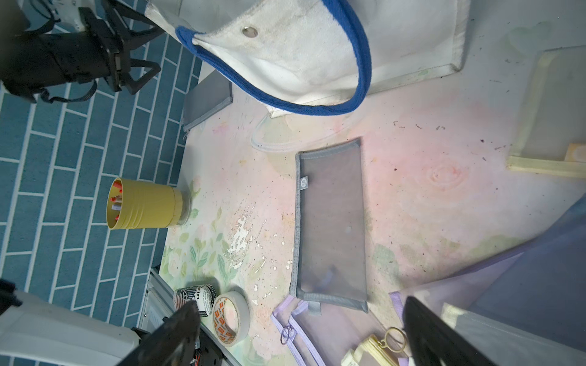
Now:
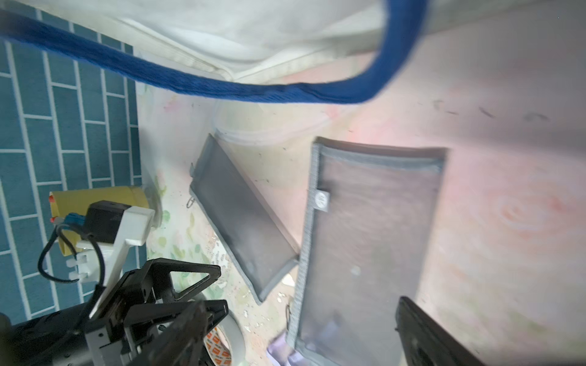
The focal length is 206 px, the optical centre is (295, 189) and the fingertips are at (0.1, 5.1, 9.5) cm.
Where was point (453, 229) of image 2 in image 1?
[406, 191]
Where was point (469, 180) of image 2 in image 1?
[412, 162]
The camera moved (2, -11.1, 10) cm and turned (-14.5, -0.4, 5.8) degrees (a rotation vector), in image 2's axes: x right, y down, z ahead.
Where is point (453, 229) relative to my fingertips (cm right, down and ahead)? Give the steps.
Match in image 1: (406, 191)
Lens distortion: small
Corrected for the turn = (406, 191) rotated by (14.5, 0.4, -5.8) degrees = (409, 126)
Disparity in y = 126 - 229 = -103 px
Pixels from centre = 126 - 189 = -63 px
Depth = (focal length * move down - pixels from centre * move ahead) / disparity = (206 * (-11.1) - (-63) * 10) / (-103) = (-2286.6 - (-630)) / (-103) = -1656.6 / (-103) = 16.1 cm
Right of the camera ≈ 12.3 cm
Down from the camera ≈ 2.9 cm
Offset = (right, down, depth) - fingertips = (12.3, 2.9, 16.1) - (0.1, 5.1, 9.5) = (12.2, -2.2, 6.6) cm
Would the fingertips close on that exact spot? no
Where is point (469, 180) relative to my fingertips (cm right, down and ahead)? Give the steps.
Match in image 1: (412, 162)
Lens distortion: small
Corrected for the turn = (412, 162) rotated by (14.5, 0.4, -5.8) degrees = (417, 93)
Disparity in y = 93 - 180 = -87 px
Pixels from centre = 93 - 189 = -96 px
Depth = (focal length * move down - pixels from centre * move ahead) / disparity = (206 * (-11.1) - (-96) * 10) / (-87) = (-2286.6 - (-960)) / (-87) = -1326.6 / (-87) = 15.2 cm
Right of the camera = (x - centre x) * depth / focal length = (469 - 295) * 15.2 / 206 = 12.8 cm
Down from the camera = (y - centre y) * depth / focal length = (180 - 189) * 15.2 / 206 = -0.7 cm
Offset = (right, down, depth) - fingertips = (12.8, -0.7, 15.2) - (0.1, 5.1, 9.5) = (12.7, -5.8, 5.7) cm
Would the fingertips close on that exact spot? no
